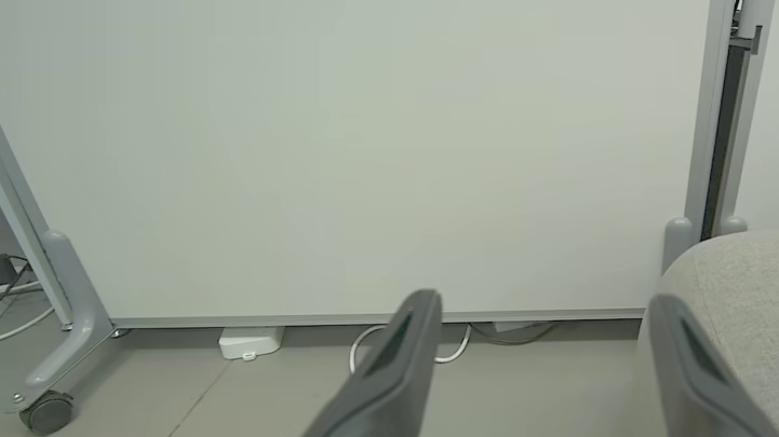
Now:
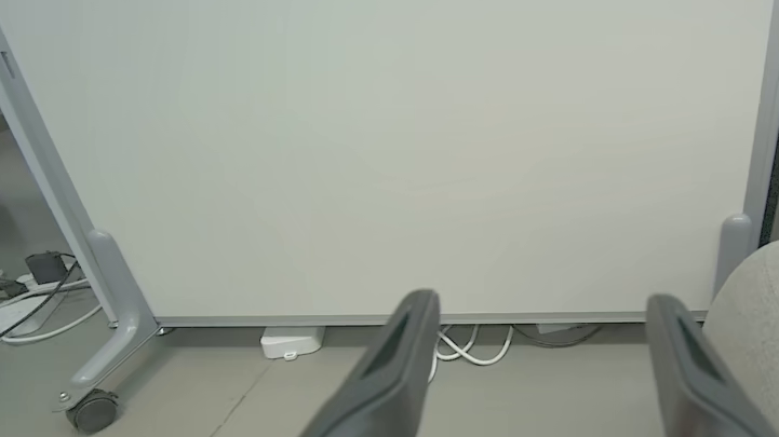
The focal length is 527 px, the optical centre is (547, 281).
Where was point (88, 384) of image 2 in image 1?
[42, 385]
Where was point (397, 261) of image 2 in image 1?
[356, 262]
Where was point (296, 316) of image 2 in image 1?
[255, 317]
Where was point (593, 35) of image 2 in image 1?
[543, 48]
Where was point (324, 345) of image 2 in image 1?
[283, 346]
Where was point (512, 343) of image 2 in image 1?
[470, 341]
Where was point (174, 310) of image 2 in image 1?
[130, 311]
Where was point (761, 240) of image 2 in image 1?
[699, 240]
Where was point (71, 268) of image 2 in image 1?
[22, 270]
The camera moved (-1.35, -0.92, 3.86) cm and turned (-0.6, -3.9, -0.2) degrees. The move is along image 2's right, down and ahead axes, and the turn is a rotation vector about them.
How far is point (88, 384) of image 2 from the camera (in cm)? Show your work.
Match in image 1: (42, 385)
Lens distortion: too large to triangulate
Estimated depth ~ 74.6 cm
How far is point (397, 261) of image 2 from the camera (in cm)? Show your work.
Match in image 1: (356, 262)
Lens distortion: small
Without the rotation = (356, 262) rotated by (0.6, 3.9, 0.2) degrees = (396, 256)
Shift in y = 256 - 261 = -5 px, too small to triangulate
Estimated depth ~ 78.7 cm
